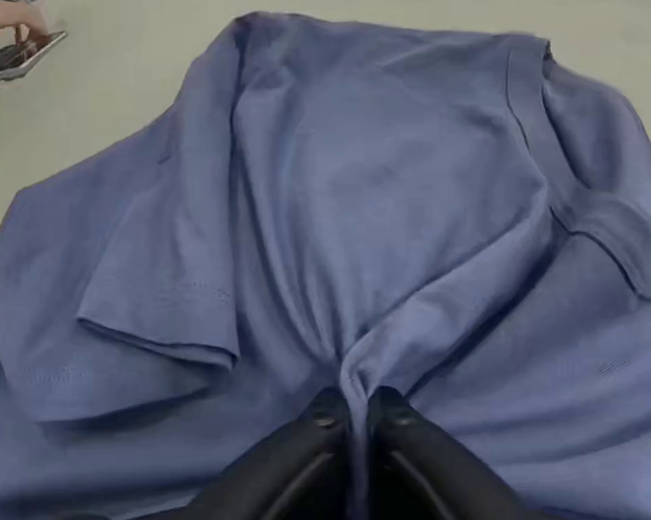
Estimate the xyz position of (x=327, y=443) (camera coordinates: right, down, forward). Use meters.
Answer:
(0.000, 0.040, 0.081)

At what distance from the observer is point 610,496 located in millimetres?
82

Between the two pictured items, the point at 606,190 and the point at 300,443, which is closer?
the point at 300,443

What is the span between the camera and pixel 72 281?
14.3cm

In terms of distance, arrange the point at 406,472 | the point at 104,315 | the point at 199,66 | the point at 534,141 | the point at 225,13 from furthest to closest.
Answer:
the point at 225,13, the point at 199,66, the point at 534,141, the point at 104,315, the point at 406,472

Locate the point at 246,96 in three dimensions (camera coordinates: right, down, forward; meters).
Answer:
(-0.039, -0.078, 0.176)

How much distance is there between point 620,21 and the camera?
21.3cm

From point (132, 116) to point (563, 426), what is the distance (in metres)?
0.254

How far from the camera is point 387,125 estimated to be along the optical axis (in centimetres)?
16.5

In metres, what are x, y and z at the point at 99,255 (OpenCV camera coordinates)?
(-0.094, 0.000, 0.147)

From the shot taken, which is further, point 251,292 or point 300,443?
point 251,292

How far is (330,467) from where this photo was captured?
3.10 inches

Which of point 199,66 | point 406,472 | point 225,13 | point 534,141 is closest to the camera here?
point 406,472

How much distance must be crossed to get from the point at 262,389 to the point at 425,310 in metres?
0.057

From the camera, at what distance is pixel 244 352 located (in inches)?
5.03

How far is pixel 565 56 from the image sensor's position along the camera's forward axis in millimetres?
193

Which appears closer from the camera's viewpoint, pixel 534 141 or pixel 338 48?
pixel 534 141

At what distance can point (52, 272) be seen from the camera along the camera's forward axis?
144mm

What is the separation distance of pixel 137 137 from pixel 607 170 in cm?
22.4

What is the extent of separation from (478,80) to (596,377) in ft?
0.486

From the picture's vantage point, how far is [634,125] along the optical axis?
140 millimetres

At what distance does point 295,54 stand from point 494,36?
0.372 feet

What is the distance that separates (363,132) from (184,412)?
0.131m
